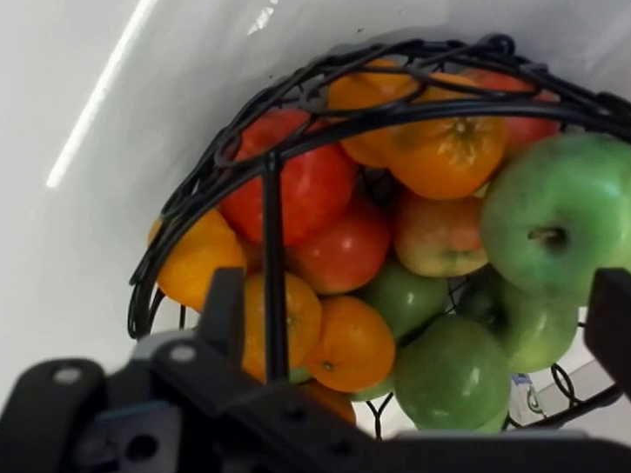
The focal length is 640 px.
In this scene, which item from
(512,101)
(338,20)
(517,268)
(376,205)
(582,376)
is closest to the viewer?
(512,101)

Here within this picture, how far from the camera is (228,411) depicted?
0.306 feet

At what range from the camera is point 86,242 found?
1.373 ft

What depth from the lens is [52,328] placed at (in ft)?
1.58

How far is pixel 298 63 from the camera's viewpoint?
0.33 meters

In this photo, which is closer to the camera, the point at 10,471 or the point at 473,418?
the point at 10,471

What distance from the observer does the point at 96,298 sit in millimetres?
461

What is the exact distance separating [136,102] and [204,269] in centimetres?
11.4

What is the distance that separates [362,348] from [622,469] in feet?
0.80

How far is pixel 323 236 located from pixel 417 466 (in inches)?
9.44

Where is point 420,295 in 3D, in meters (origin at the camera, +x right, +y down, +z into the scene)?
(0.060, 0.033, 0.366)

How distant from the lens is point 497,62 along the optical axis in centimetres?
29.9

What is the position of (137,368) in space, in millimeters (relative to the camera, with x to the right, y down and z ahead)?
(-33, 24, 117)

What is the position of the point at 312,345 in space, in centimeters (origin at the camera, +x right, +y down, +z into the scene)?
(-0.1, 5.5, 32.4)

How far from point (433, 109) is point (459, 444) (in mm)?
164

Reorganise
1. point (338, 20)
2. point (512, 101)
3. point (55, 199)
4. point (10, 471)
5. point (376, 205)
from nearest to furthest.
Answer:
point (10, 471) → point (512, 101) → point (338, 20) → point (376, 205) → point (55, 199)

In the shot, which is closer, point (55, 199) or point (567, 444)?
point (567, 444)

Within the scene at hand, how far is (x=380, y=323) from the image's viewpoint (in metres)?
0.35

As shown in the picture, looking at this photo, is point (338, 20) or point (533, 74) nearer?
point (533, 74)

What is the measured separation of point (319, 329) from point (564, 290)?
11.8 centimetres

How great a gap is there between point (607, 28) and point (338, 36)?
0.14 m

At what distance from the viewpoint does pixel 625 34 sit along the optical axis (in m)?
0.33

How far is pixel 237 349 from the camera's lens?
0.14 m
